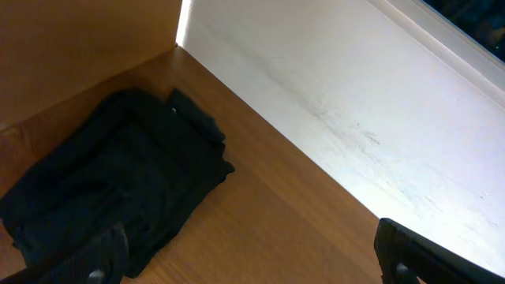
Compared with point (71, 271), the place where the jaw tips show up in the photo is higher.
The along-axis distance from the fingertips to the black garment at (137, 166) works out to 295 millimeters.
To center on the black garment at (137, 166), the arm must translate left.
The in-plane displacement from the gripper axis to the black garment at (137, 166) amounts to 193 millimeters to the left and 153 millimeters down.
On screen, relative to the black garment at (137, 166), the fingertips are lower.
